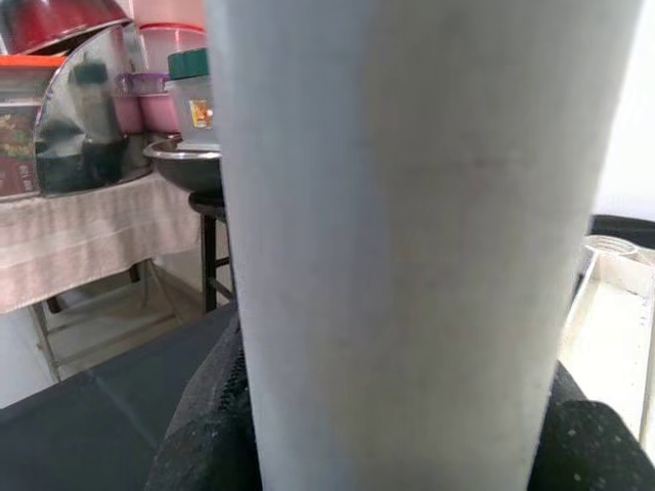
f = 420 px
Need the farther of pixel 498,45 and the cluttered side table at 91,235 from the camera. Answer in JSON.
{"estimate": "cluttered side table at 91,235"}
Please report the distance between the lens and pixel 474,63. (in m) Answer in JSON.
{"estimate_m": 0.044}
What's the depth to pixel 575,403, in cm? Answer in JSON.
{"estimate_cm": 6.6}
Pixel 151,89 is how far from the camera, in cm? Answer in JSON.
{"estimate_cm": 74.0}
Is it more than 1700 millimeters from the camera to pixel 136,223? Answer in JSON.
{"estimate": false}
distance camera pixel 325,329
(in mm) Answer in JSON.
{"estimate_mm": 57}
